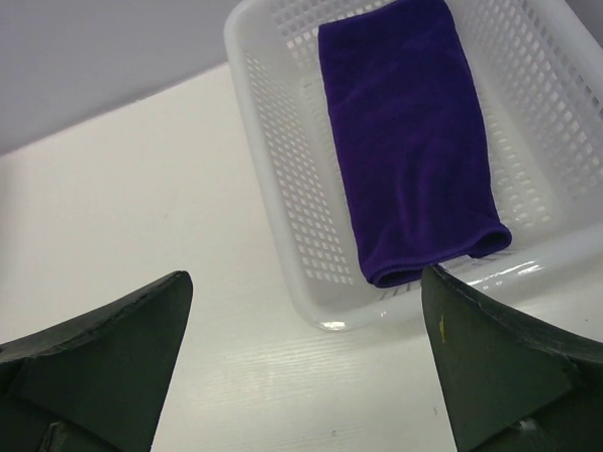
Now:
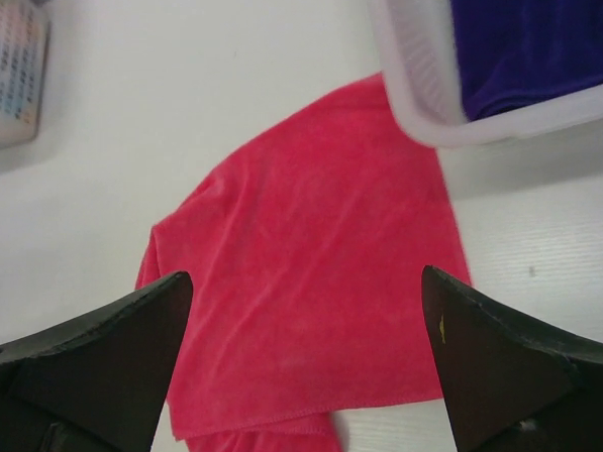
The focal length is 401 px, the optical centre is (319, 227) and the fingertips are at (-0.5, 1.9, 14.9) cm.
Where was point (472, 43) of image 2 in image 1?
[362, 213]
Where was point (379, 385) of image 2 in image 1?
out of view
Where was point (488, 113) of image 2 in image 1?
[379, 278]
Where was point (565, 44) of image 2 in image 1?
[430, 219]
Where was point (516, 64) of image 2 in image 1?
[396, 234]
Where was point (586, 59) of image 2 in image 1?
[446, 232]
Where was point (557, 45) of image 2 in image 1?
[423, 221]
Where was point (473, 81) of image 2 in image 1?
[366, 244]
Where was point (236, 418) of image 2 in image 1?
out of view
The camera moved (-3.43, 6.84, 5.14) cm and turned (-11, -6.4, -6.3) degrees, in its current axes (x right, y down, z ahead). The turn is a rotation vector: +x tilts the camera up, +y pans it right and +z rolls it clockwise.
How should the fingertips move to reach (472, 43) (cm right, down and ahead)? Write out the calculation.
In image 1: (362, 213)
Lens distortion: small
Without the rotation = (362, 213) rotated by (11, 6.4, 6.3) degrees = (415, 141)
Shift in y = 141 − 43 = 98 px
Pixels from centre = 141 − 227 = -86 px
Depth = (focal length × move down − pixels from centre × move ahead) / shift = (401 × 6.84 − (-86) × 5.14) / 98 = (2742.84 − (-442.04)) / 98 = 3184.88 / 98 = 32.5 cm
Right of the camera ≈ 12.5 cm
Down from the camera ≈ -15.1 cm
Offset = (right, down, depth) − fingertips = (12.5, -15.1, 32.5) − (-0.5, 1.9, 14.9) = (13.0, -17.0, 17.6) cm
If I closed now, would that point be between the fingertips? no
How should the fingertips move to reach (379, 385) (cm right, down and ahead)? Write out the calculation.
In image 1: out of view, so can't triangulate
Estimated depth ≈ 31.8 cm
Right of the camera = (x − centre x) × depth / focal length = (379 − 319) × 31.8 / 401 = 4.8 cm
Down from the camera = (y − centre y) × depth / focal length = (385 − 227) × 31.8 / 401 = 12.5 cm
Offset = (right, down, depth) − fingertips = (4.8, 12.5, 31.8) − (-0.5, 1.9, 14.9) = (5.3, 10.6, 16.9) cm
If I closed now, would that point be between the fingertips? no
